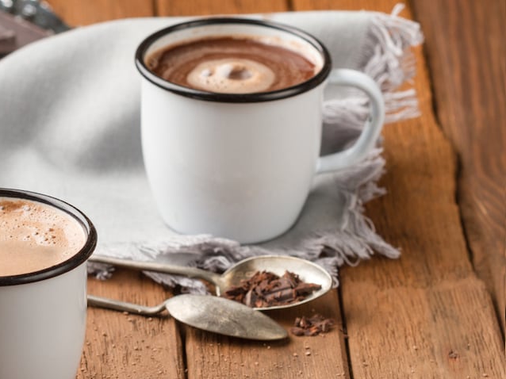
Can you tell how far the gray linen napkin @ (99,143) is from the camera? 802 millimeters.
